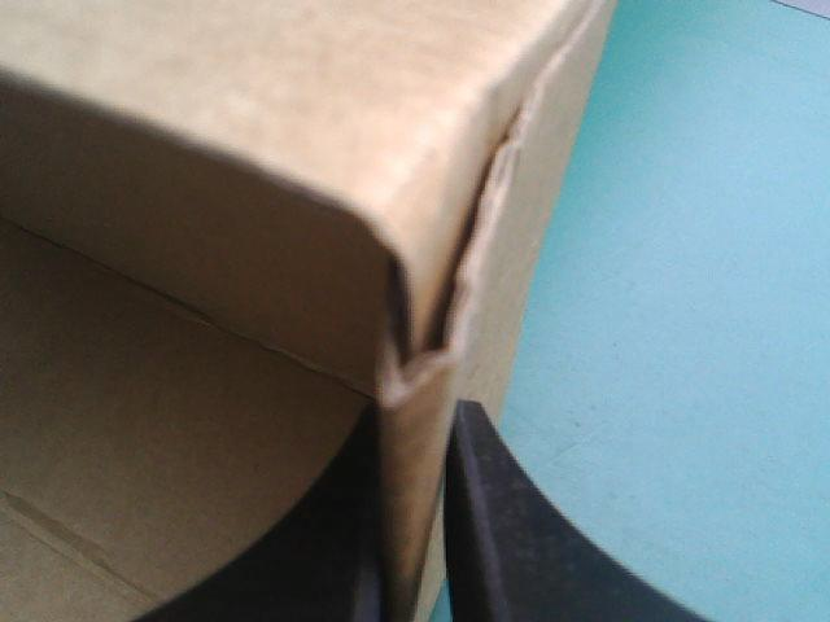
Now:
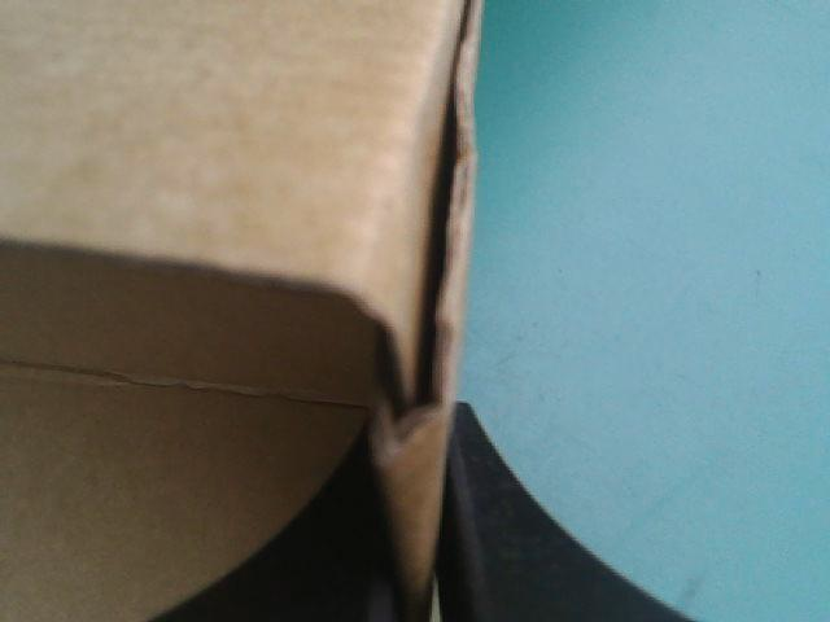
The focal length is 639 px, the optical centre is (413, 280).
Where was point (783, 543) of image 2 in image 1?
out of view
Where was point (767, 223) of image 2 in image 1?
out of view
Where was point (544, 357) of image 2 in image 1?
[607, 447]
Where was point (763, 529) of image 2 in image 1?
out of view
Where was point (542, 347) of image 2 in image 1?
[604, 436]
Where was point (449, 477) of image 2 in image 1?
on the gripper
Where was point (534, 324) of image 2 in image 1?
[593, 409]
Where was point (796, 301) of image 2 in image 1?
out of view
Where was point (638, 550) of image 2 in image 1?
out of view
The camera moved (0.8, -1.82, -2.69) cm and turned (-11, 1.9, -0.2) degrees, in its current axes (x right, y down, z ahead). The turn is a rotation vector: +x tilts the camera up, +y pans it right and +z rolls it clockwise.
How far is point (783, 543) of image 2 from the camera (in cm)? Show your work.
In image 1: out of view, so can't triangulate
Estimated depth ≈ 25.9 cm
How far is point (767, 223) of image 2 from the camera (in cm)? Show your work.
In image 1: out of view, so can't triangulate
Estimated depth ≈ 31.0 cm
